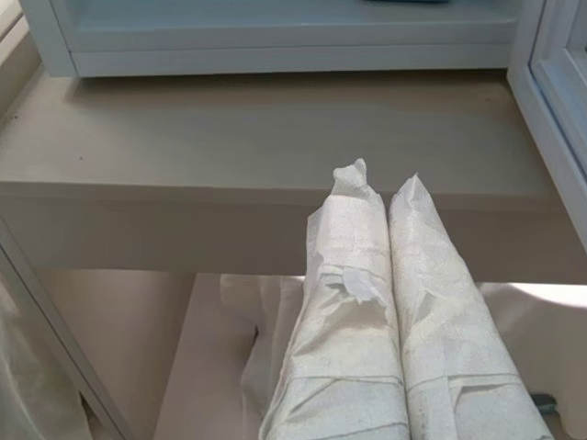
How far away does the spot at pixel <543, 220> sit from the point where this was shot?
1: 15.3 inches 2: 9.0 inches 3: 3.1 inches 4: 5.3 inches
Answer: 1: 15.3 inches
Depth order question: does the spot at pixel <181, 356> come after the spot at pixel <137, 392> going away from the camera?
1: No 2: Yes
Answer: 2: Yes
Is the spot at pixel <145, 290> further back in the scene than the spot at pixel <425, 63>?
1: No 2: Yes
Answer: 2: Yes
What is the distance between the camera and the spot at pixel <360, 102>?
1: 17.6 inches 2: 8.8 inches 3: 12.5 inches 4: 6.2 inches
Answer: 1: 17.6 inches
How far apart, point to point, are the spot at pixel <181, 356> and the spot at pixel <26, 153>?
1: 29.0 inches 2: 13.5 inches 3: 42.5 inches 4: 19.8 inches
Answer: 4: 19.8 inches
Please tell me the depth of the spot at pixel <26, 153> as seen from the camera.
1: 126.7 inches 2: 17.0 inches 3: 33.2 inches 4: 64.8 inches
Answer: 2: 17.0 inches
